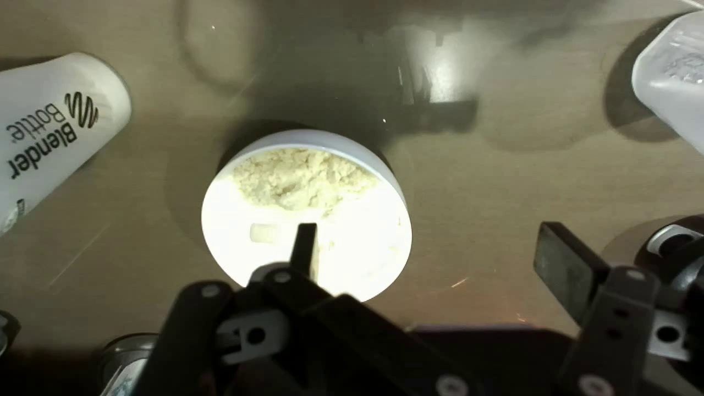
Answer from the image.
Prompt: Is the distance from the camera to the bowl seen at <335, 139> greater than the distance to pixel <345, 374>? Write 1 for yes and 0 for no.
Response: 1

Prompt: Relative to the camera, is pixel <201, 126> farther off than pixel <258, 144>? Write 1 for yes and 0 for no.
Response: 1

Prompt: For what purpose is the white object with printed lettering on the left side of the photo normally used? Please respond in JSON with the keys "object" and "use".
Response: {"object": "blender bottle", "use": "mixing and drinking beverages such as protein shakes"}

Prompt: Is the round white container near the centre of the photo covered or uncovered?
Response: The round white container is uncovered.

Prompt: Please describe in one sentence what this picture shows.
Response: The picture shows a view from above of a tabletop, with a white bowl of pale, powdery material near the centre, a white bottle on the left, part of another pale object at the upper right, and dark gripper fingers in the foreground.

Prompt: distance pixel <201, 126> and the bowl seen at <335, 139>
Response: 132 mm

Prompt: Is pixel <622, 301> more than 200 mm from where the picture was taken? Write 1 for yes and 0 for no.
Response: 0

